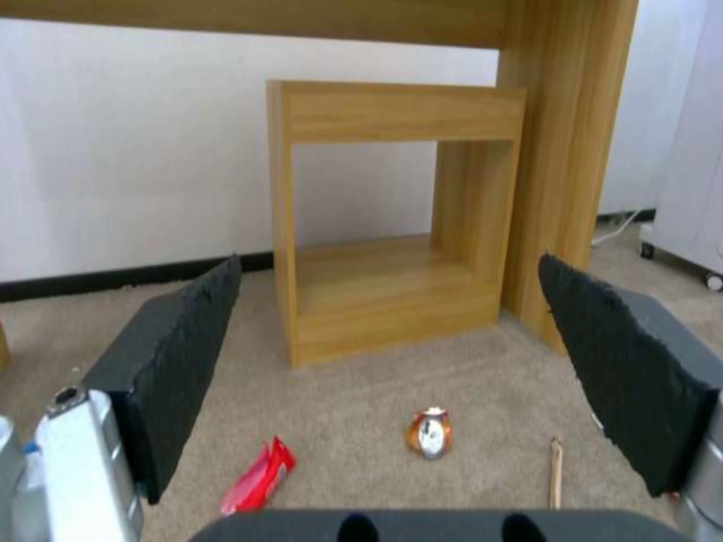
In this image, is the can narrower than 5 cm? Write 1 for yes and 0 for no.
0
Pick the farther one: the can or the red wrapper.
The can.
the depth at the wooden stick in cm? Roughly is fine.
65 cm.
